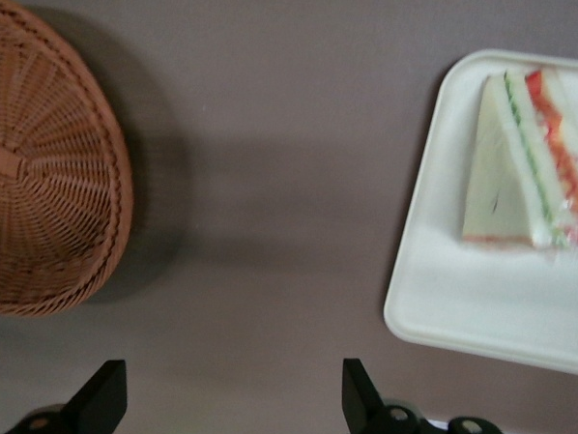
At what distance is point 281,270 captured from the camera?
14.58 inches

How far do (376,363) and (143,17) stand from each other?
15.48 inches

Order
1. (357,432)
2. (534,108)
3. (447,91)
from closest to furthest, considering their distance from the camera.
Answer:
1. (357,432)
2. (534,108)
3. (447,91)

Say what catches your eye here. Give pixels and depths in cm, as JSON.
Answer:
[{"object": "tray", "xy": [478, 311], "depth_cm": 35.4}]

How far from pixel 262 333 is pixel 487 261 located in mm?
231

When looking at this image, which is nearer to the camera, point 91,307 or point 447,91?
point 447,91

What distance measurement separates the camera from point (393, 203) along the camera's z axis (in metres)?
0.339

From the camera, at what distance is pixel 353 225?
1.146 ft

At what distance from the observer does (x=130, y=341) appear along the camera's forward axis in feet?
1.360

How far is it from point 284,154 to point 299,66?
0.247 ft

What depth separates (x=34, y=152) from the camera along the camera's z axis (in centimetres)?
35.1

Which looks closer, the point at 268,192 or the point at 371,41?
the point at 371,41

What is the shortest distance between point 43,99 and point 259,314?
0.285m

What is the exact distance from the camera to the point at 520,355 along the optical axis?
36.0 centimetres

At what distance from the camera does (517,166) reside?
26.4 centimetres

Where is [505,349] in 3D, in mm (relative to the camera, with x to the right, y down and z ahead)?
(210, 128, 360)

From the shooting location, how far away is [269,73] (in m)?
0.321

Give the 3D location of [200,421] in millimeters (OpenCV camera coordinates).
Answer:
(-103, 240, 434)
